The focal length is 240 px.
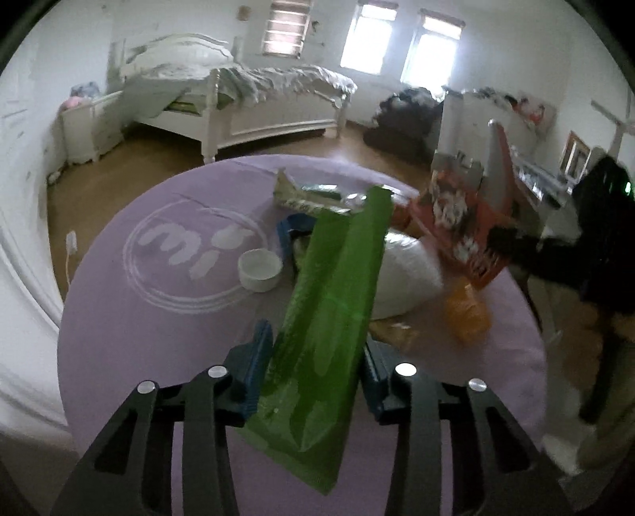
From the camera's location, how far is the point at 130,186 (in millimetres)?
1220

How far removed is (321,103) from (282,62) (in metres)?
2.007

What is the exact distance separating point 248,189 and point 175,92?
1845 millimetres

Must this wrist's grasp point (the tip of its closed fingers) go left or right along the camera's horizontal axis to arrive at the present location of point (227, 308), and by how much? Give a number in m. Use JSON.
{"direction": "left", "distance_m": 0.064}

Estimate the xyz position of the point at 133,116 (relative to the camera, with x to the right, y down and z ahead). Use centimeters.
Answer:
(-185.2, -156.1, 166.5)

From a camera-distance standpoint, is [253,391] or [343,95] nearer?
[253,391]

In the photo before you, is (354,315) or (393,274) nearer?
(354,315)

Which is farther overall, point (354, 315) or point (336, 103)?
point (336, 103)

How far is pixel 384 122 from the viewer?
2.441 m

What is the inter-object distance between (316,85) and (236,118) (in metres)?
0.912

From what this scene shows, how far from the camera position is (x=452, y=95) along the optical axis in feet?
1.963

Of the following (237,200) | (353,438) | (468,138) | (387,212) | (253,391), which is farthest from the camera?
(468,138)

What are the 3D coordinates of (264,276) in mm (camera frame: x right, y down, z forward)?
(-37, 7, 188)

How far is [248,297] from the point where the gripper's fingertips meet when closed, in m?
0.076

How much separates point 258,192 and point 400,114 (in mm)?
2787

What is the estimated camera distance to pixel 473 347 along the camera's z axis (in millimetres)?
192

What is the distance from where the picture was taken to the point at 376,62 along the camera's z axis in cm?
255.7

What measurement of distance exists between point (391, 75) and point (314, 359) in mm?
3877

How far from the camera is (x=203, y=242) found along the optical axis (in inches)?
8.55

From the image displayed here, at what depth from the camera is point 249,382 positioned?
74 mm

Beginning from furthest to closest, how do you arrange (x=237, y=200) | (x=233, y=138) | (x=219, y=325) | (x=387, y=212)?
1. (x=233, y=138)
2. (x=237, y=200)
3. (x=219, y=325)
4. (x=387, y=212)

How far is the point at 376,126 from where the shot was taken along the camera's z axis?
8.635ft

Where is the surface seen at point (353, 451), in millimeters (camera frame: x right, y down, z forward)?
(26, 116, 119)

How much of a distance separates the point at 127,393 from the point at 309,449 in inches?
4.80

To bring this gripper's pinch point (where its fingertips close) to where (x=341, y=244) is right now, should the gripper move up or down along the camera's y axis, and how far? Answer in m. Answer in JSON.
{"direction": "up", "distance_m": 0.045}

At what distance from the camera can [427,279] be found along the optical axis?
0.189m

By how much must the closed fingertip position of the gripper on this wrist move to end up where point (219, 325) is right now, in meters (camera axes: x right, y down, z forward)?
(-0.067, 0.008, 0.034)
